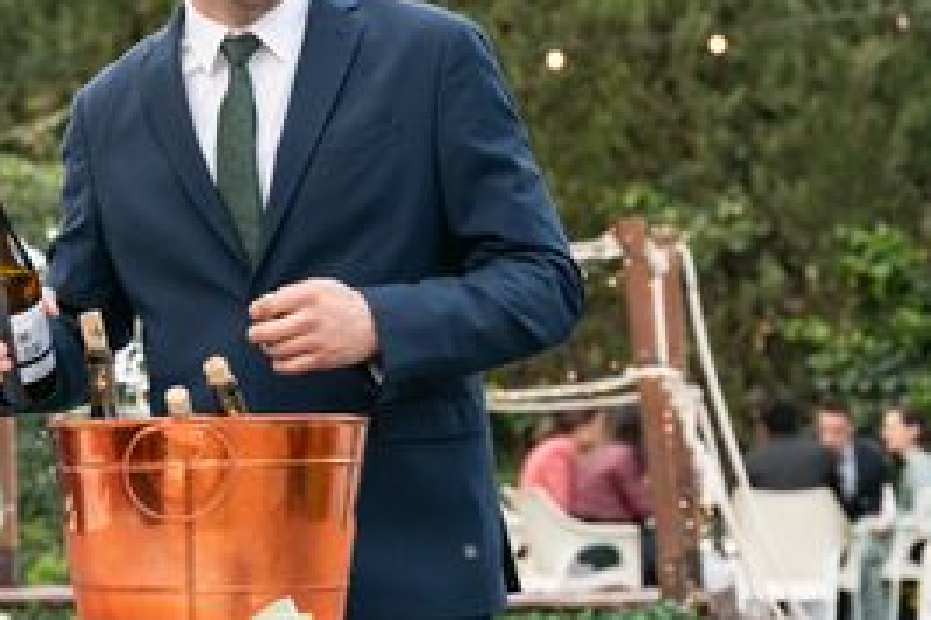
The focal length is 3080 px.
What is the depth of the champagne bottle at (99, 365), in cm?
324.8
